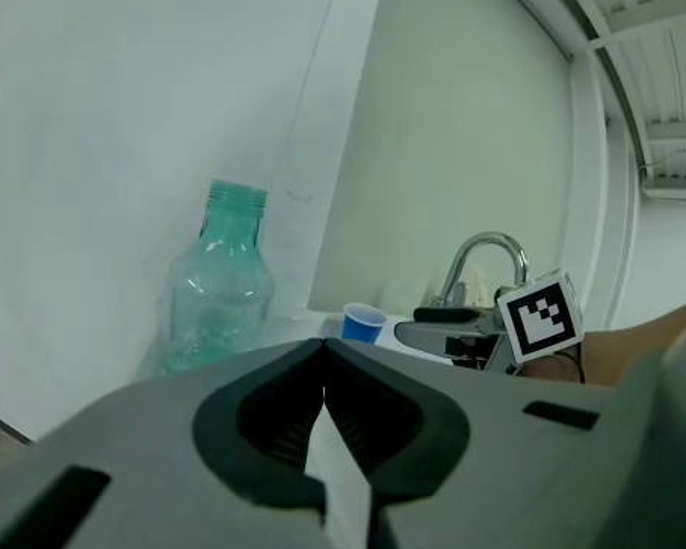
Estimate depth: the spot at column 133, row 74. I need it in m. Round it. Format: JSON
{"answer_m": 0.19}
Estimate how far the spot at column 133, row 74 lies from the spot at column 506, row 307 in the physical scene. I need it in m. Round it. Format: JSON
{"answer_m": 0.60}
Under 0.1 m from the camera, the spot at column 506, row 307? Format: JSON
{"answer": false}
Give me the depth of the spot at column 237, row 280. I need it in m. Round it. Format: JSON
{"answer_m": 0.22}
Which is the more distant of the spot at column 210, row 387 and the spot at column 278, row 162? Format: JSON
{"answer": "spot at column 278, row 162"}
Let me know the depth of the spot at column 248, row 162. I need it in m. Round it. Format: JSON
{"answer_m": 0.30}
is the camera less than 0.6 m away from the spot at column 268, row 86
Format: JSON
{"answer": true}
Please determine how far apart the spot at column 278, row 162 and the spot at column 210, row 387 are. I need it in m. Round it. Format: JSON
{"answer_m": 0.34}
